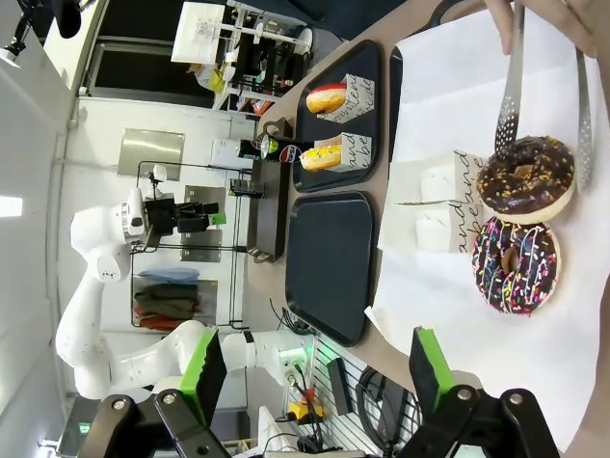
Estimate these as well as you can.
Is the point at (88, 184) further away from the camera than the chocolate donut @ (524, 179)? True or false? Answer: true
